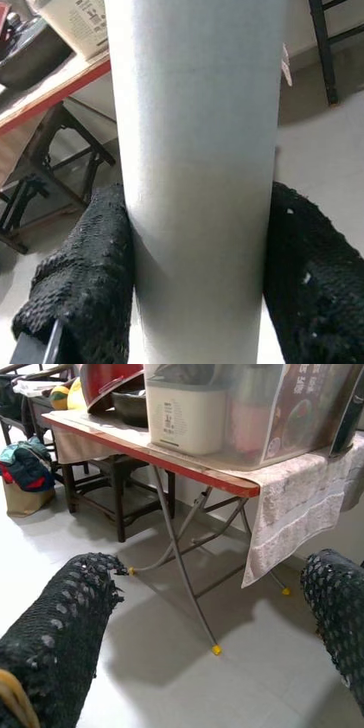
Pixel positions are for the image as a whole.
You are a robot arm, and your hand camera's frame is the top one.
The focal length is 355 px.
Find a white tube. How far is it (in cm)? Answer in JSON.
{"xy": [195, 167], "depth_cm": 6.4}
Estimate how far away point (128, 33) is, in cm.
6.3
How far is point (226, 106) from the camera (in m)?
0.060
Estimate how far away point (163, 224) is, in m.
0.070
